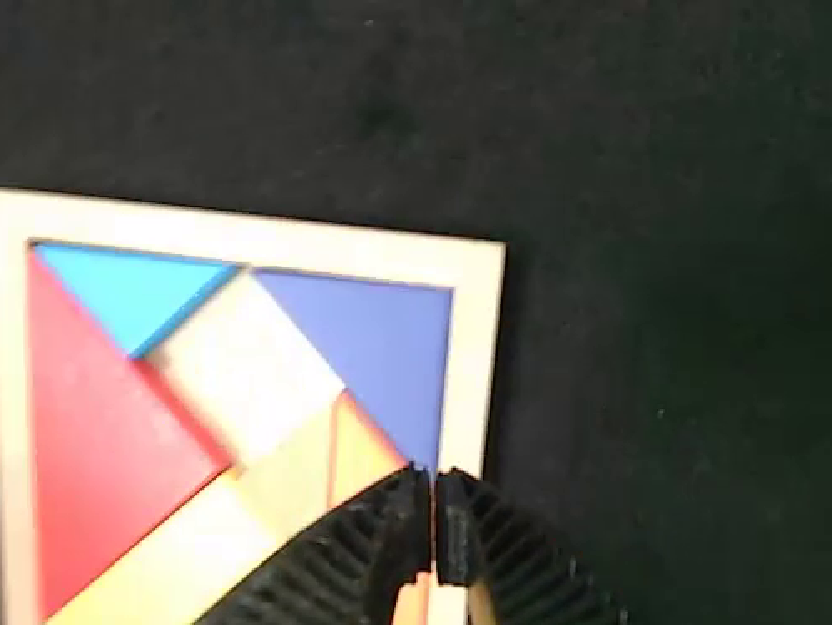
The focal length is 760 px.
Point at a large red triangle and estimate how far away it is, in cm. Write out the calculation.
Position in the image: (124, 455)
Edges: (34, 437), (202, 431)
Apparent span = sqrt((202 - 34)^2 + (437 - 431)^2) = 168 px
True span: about 4.2 cm
Distance from the camera = focal length * true span / apparent span = 760 * 4.2 / 168 = 19.0 cm
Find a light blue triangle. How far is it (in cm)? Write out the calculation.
Position in the image: (139, 293)
Edges: (125, 350), (136, 252)
Apparent span = sqrt((136 - 125)^2 + (350 - 252)^2) = 99 px
True span: about 2.3 cm
Distance from the camera = focal length * true span / apparent span = 760 * 2.3 / 99 = 17.7 cm
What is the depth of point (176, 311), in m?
0.181
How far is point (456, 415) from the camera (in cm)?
18.0
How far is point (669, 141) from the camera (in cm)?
16.9
